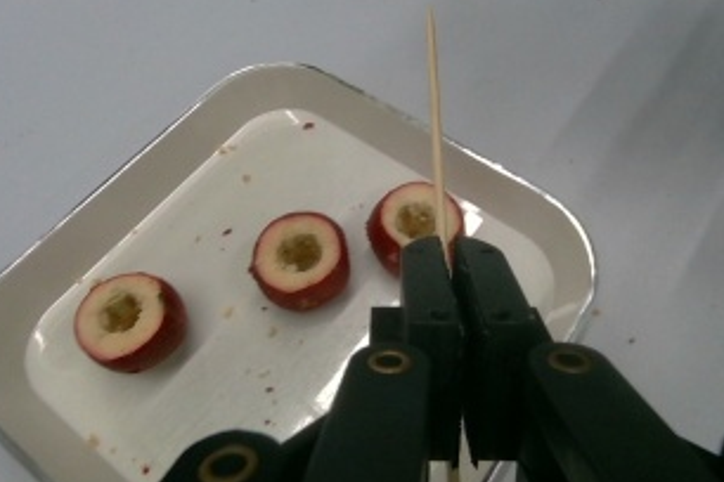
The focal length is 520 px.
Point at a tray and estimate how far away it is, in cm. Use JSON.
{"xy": [287, 142], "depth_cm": 19.7}
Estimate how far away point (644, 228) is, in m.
0.183
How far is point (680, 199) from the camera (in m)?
0.188
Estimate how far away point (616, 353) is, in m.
0.162
